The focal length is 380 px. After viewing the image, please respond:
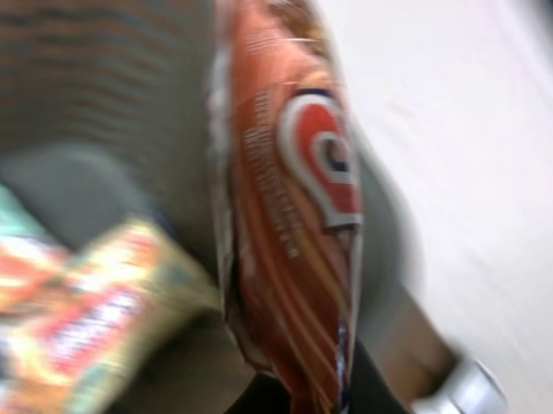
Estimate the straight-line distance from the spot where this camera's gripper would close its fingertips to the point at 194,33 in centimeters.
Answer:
25.8

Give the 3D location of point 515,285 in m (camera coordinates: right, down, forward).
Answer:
(0.376, 0.125, 0.552)

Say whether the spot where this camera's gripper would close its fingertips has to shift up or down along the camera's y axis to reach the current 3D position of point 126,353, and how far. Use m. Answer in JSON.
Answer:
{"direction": "down", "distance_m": 0.087}

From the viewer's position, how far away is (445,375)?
60.6cm

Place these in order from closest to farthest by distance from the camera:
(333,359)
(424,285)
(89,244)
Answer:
1. (333,359)
2. (89,244)
3. (424,285)

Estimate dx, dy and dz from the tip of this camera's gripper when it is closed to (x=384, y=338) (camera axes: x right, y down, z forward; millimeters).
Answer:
(168, 183, 504)

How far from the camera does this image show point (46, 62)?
282 millimetres

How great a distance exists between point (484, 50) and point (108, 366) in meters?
0.536

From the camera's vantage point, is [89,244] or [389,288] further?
[89,244]

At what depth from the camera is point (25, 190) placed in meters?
0.367

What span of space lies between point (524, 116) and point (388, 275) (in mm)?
366

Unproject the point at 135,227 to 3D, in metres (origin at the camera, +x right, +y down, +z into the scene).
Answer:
(-0.138, 0.020, 0.383)

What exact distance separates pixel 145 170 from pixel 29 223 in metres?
0.111

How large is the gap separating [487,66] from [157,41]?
40.3cm

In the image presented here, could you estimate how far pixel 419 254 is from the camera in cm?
63.9

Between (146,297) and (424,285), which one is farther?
(424,285)

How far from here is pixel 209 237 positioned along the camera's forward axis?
15.49 inches

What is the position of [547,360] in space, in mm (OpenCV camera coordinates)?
(446, 254, 569)

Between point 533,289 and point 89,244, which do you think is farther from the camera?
point 533,289

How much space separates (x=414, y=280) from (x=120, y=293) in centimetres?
51.2

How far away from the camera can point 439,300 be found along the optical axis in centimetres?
65.2

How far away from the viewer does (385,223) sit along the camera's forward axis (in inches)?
10.32

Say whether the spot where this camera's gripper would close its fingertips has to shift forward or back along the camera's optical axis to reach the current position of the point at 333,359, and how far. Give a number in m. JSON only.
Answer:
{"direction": "back", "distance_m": 0.030}

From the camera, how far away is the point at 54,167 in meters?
0.386

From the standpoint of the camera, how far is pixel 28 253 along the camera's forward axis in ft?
1.049

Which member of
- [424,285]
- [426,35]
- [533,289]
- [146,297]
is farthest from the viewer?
[424,285]

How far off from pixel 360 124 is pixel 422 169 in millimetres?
125
